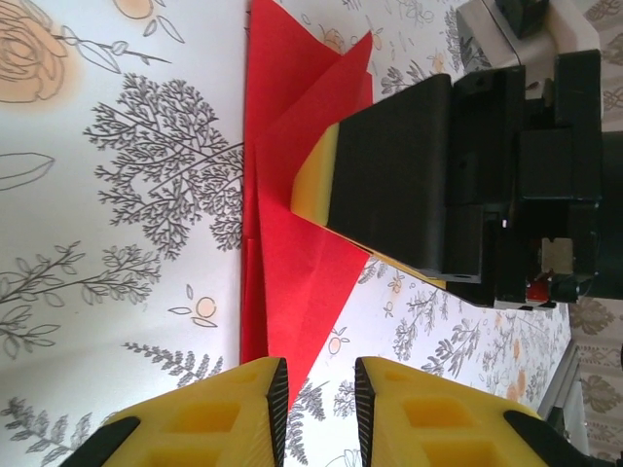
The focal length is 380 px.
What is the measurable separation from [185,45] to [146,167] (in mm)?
48

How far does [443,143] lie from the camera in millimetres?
112

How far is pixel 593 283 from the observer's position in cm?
11.7

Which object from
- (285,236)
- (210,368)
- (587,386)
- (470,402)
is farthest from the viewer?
(587,386)

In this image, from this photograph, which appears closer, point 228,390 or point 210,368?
point 228,390

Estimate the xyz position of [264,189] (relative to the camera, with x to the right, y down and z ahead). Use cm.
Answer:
(-2.0, -1.8, 15.1)

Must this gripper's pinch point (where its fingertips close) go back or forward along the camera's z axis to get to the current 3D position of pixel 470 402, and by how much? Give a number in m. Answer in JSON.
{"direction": "back", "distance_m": 0.026}

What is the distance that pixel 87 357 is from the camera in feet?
0.339

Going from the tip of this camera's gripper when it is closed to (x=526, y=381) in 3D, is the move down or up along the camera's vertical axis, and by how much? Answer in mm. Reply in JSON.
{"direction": "down", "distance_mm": 130}

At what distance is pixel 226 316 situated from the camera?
0.450 ft

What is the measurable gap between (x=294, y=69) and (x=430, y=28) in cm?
17.6

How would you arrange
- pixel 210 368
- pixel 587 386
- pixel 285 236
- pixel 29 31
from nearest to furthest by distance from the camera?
1. pixel 29 31
2. pixel 210 368
3. pixel 285 236
4. pixel 587 386

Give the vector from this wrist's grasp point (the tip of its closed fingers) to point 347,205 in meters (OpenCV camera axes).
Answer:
(0.009, -0.044, 0.030)

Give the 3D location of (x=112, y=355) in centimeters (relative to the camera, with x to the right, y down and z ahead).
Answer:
(-5.8, 3.5, 10.8)

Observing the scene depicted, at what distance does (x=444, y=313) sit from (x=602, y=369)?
57.1 cm

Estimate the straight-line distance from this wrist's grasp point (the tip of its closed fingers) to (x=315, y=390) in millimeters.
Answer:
83

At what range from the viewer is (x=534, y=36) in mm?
139

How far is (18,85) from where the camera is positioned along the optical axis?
96mm

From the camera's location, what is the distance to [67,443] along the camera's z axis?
0.098m

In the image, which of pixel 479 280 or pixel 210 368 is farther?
pixel 210 368

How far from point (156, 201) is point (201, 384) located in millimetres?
67

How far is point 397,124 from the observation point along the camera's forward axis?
0.390 ft

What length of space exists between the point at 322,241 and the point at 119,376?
96mm

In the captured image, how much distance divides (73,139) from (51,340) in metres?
0.054

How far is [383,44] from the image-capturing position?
0.235 meters

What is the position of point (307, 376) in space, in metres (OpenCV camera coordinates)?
(-0.003, 0.062, 0.165)

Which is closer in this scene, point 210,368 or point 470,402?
point 470,402
